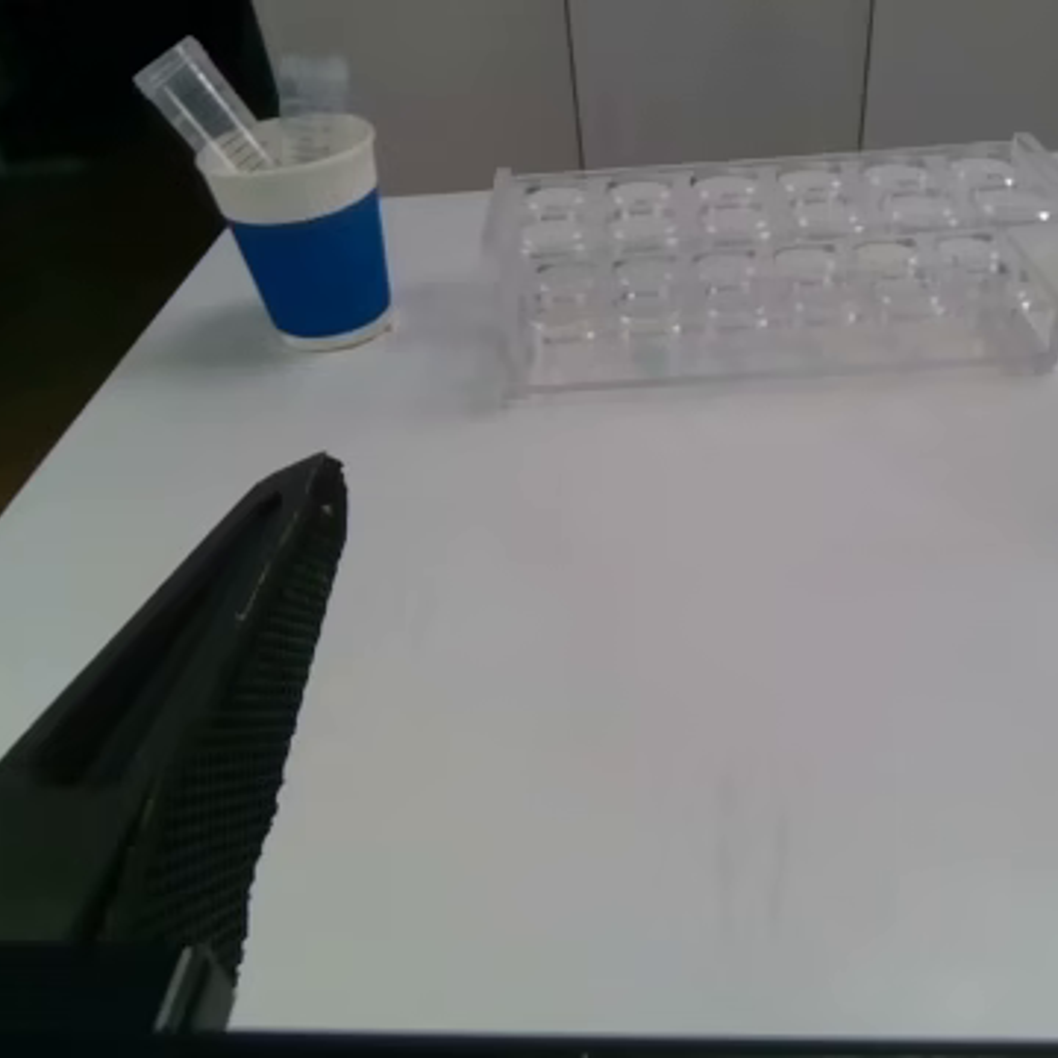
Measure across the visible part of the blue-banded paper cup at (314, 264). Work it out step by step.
Actual size ≈ 8.8 cm
Opposite edges: (290, 166), (336, 348)
Apparent size = √((336 − 290)² + (348 − 166)²) = 188 px
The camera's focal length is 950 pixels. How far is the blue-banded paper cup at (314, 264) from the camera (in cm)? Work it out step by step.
Depth = focal length × actual size / apparent size = 950 × 8.8 / 188 = 44.5 cm
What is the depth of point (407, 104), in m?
1.198
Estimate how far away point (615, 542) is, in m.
0.341
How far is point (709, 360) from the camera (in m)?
0.413
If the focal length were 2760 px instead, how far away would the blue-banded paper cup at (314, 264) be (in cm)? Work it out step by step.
Depth = focal length × actual size / apparent size = 2760 × 8.8 / 188 = 129.2 cm
